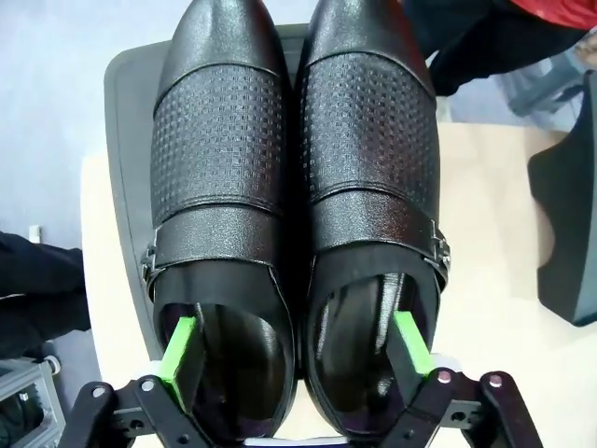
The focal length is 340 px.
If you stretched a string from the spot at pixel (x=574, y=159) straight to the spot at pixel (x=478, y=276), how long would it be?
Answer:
It's about 156 millimeters.
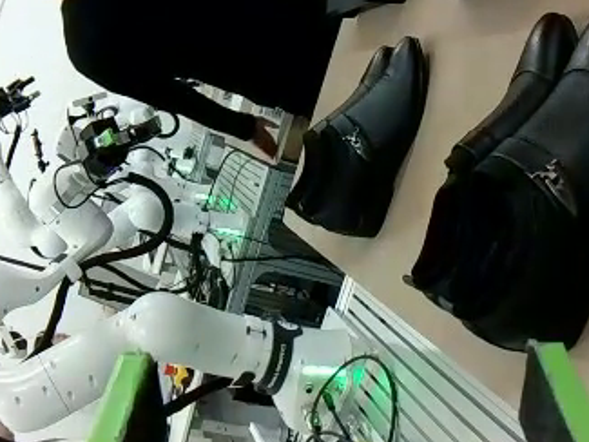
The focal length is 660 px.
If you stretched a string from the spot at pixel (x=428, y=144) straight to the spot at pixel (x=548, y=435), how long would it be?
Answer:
It's about 680 millimeters.
